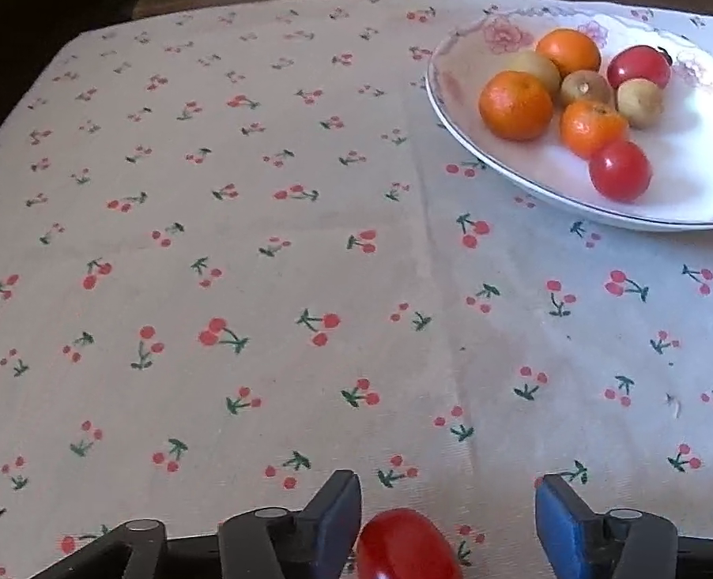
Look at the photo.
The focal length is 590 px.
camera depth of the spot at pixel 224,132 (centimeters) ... 30
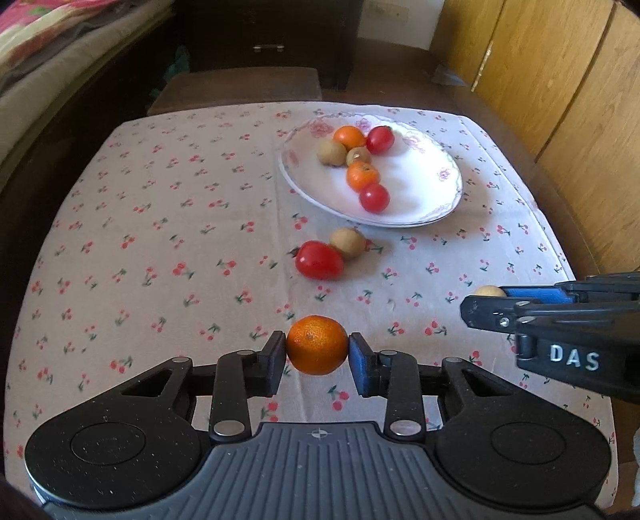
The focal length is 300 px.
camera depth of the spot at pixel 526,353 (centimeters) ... 9
